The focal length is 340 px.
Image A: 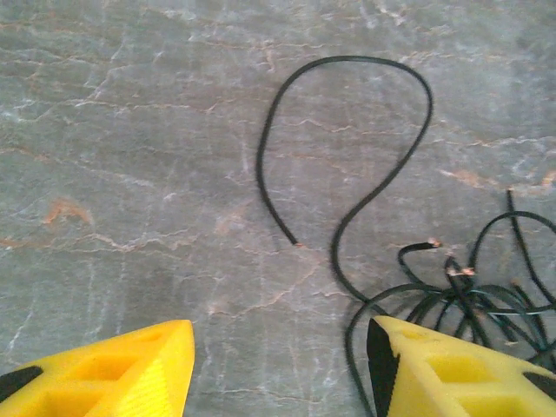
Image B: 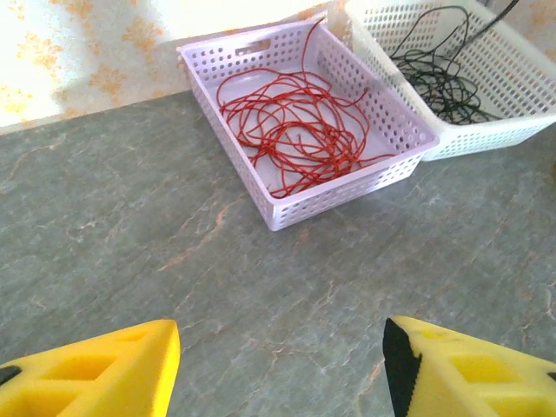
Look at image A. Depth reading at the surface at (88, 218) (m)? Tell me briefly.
It's roughly 0.156 m from the lens.

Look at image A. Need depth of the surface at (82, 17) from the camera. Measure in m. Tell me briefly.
About 0.176 m from the camera.

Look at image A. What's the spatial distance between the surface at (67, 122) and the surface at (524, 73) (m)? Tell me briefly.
Around 0.329 m, point to point.

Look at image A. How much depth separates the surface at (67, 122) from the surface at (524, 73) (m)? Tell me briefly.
0.110 m, approximately.

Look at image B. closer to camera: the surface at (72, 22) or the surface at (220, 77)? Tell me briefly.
The surface at (72, 22), I think.

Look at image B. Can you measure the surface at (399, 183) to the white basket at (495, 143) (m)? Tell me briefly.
Around 0.169 m.

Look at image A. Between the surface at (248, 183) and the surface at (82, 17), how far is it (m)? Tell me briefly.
My estimate is 0.122 m.

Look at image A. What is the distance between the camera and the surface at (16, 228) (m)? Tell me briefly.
I'd estimate 0.147 m.

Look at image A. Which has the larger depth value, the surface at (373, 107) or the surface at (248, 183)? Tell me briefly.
That's the surface at (373, 107).

